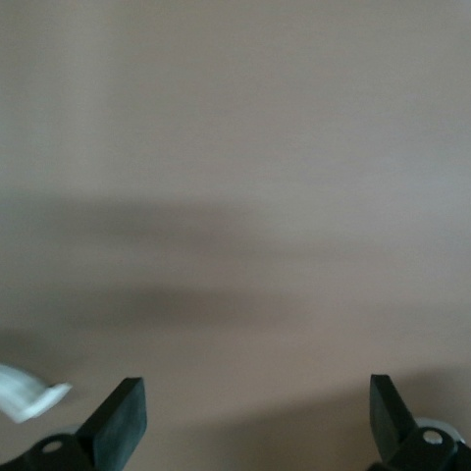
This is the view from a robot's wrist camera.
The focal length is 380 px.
Question: gap between jaw tips and the white curved strip at 20,394 (centimetres)?
Answer: 28.4 centimetres

